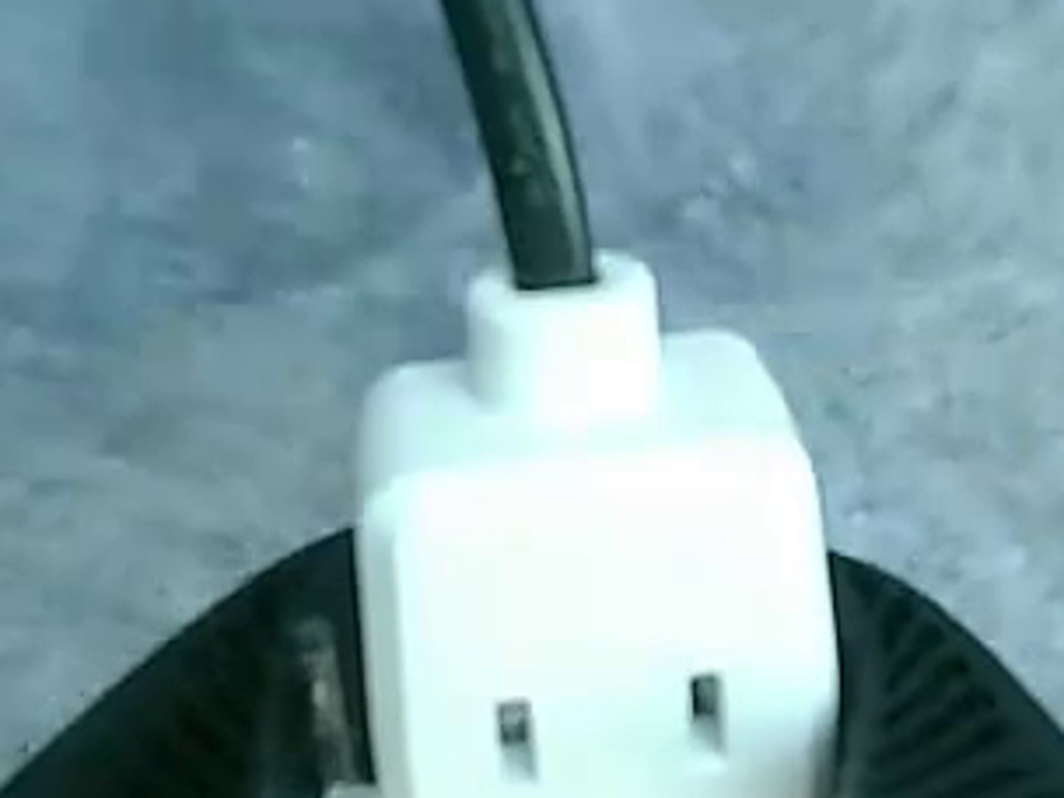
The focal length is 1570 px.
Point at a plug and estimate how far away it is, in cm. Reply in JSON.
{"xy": [589, 547], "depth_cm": 10.1}
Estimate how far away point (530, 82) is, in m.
0.099
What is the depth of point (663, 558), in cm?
10.1
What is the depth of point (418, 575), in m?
0.100
